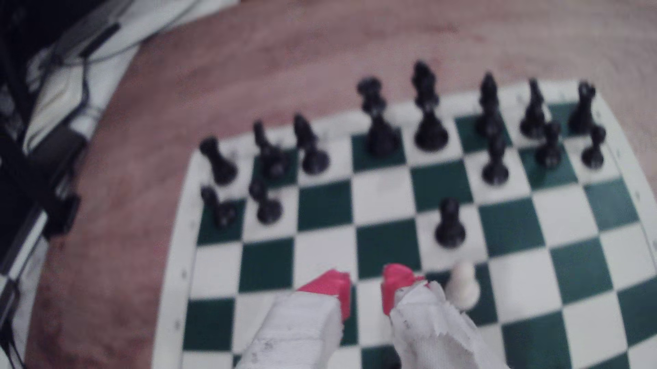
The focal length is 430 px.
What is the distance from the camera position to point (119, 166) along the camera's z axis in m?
0.36

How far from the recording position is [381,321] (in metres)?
0.22

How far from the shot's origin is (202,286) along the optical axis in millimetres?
256

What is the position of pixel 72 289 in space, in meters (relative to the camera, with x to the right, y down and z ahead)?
(-0.238, 0.084, 0.282)

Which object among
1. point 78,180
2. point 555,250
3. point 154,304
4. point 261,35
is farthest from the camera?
point 261,35

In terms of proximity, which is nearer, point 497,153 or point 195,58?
point 497,153

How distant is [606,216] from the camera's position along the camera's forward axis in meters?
0.21

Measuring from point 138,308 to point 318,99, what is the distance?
0.719 feet

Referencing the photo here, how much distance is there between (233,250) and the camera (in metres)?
0.27

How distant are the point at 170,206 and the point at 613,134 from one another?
0.34m

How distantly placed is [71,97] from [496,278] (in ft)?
1.88

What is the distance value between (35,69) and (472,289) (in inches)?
31.77

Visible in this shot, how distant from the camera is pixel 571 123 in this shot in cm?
25.4

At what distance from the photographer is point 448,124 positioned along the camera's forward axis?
0.29 meters

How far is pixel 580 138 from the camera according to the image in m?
0.25

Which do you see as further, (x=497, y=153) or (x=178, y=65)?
(x=178, y=65)

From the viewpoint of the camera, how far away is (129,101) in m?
0.44

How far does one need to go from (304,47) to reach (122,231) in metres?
0.25

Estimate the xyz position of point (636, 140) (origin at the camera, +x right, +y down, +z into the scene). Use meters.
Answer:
(0.219, -0.039, 0.240)

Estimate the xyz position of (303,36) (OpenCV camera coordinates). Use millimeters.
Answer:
(-44, -166, 418)

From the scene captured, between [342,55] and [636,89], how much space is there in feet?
0.92

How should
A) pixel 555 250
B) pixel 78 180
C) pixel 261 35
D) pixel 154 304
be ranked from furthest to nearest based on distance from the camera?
pixel 261 35, pixel 78 180, pixel 154 304, pixel 555 250

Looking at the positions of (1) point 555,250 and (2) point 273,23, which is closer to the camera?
(1) point 555,250
